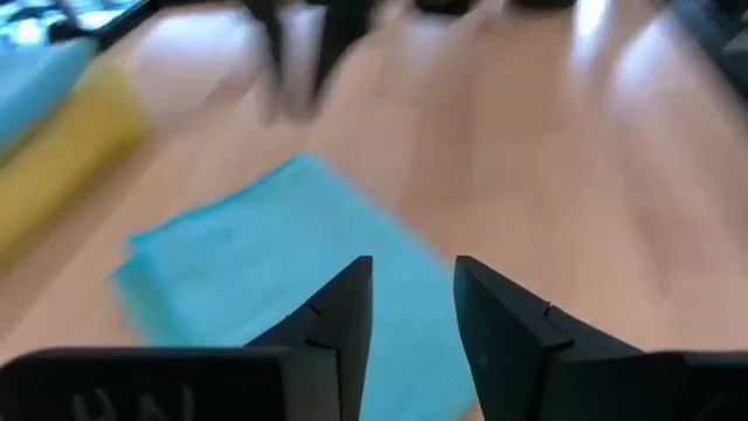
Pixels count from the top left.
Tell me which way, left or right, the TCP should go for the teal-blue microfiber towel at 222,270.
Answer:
left
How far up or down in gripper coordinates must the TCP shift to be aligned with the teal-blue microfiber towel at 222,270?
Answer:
down 63 millimetres
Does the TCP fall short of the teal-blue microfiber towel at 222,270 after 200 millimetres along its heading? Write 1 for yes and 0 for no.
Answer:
0
